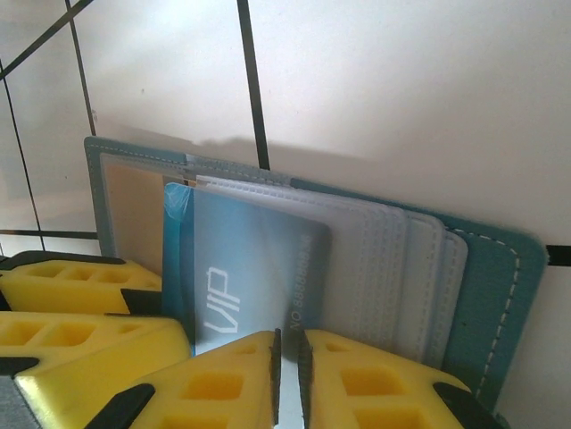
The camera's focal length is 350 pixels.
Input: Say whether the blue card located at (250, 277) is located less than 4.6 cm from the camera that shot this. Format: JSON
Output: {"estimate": false}
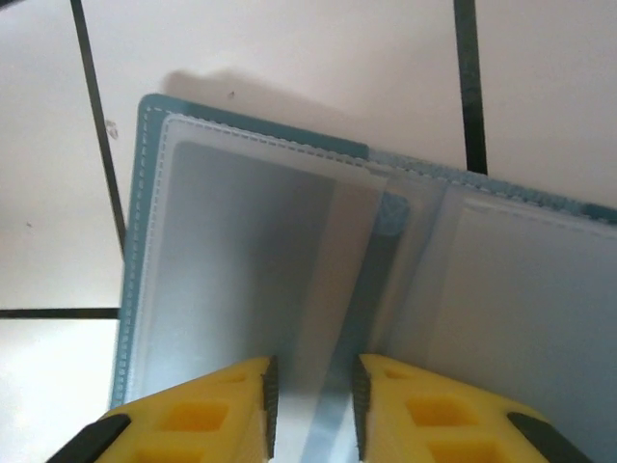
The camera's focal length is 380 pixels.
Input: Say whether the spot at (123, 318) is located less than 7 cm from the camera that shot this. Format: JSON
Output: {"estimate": false}
